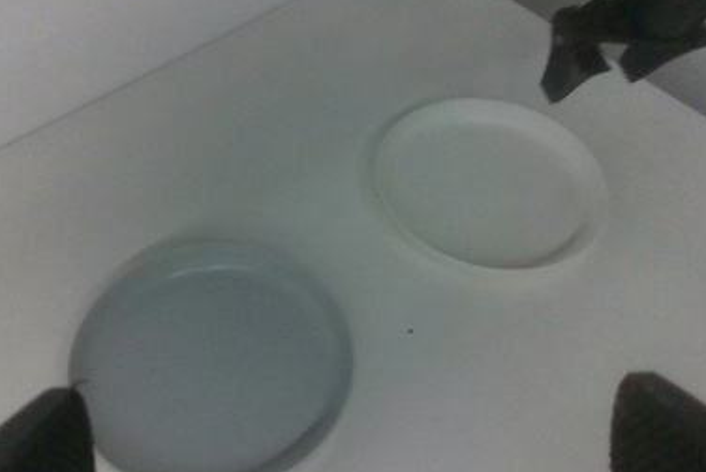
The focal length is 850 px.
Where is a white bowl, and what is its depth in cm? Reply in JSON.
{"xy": [491, 185], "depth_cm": 69.7}
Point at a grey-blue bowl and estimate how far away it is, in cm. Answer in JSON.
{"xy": [214, 363], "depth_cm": 59.9}
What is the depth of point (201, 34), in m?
0.798
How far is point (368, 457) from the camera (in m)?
0.551
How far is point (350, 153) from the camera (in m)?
0.730
